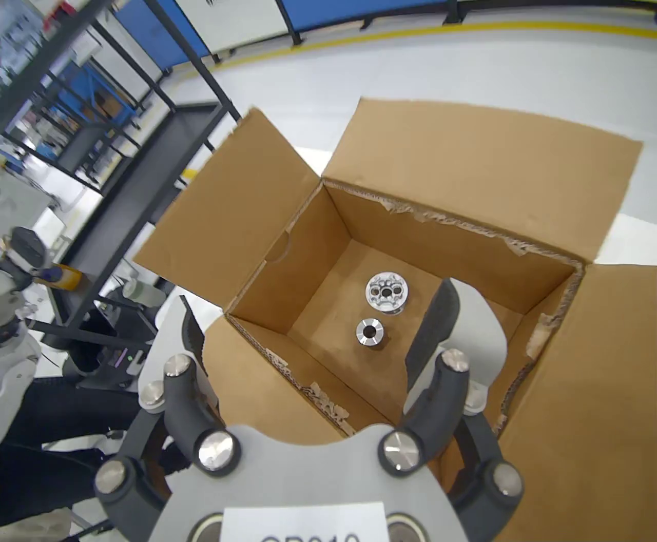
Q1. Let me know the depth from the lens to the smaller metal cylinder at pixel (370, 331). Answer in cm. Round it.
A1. Roughly 35 centimetres.

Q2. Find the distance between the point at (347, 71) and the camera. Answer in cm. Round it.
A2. Roughly 185 centimetres.

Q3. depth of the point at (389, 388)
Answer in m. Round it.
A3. Roughly 0.35 metres.

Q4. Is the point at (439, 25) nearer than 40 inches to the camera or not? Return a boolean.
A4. False

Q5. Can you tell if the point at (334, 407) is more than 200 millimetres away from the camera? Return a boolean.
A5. True

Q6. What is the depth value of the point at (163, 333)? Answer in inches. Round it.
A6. Roughly 4 inches.

